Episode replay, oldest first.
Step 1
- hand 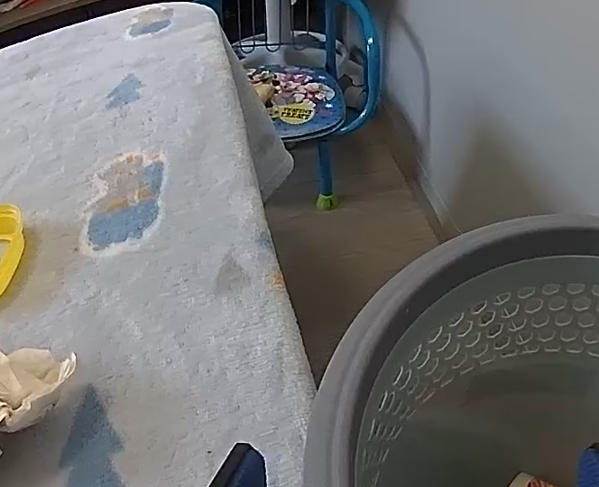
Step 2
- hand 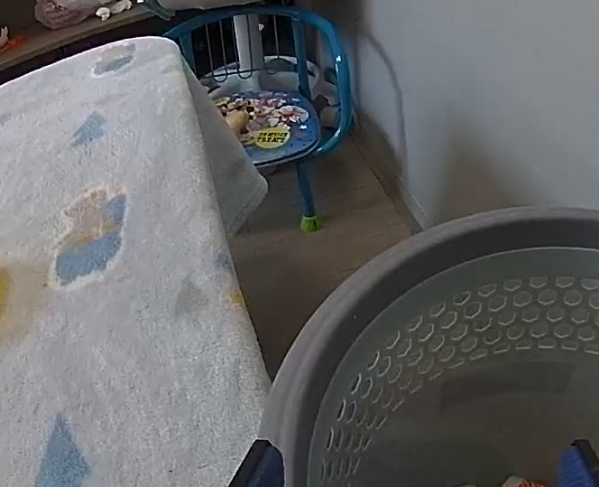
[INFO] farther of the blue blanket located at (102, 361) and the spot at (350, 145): the spot at (350, 145)
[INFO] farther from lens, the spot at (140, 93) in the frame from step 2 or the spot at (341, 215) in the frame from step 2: the spot at (341, 215) in the frame from step 2
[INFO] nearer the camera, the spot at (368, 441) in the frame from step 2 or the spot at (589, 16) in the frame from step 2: the spot at (368, 441) in the frame from step 2
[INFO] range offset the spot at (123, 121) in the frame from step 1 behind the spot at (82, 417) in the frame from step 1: 7 inches
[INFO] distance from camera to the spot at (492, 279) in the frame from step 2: 10 inches
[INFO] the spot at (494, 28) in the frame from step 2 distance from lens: 21 inches
